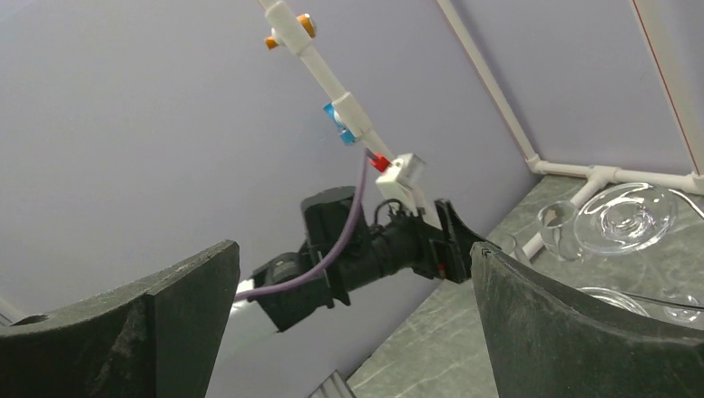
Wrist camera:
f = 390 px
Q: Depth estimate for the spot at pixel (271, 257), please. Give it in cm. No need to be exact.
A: About 79 cm.
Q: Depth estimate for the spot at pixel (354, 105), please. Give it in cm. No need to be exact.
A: About 58 cm.
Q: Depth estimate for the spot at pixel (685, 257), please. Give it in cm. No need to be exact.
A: About 58 cm.
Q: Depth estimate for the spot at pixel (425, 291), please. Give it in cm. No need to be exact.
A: About 91 cm.
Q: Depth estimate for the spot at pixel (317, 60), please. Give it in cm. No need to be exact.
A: About 56 cm.
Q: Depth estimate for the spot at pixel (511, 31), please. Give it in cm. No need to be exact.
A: About 78 cm.
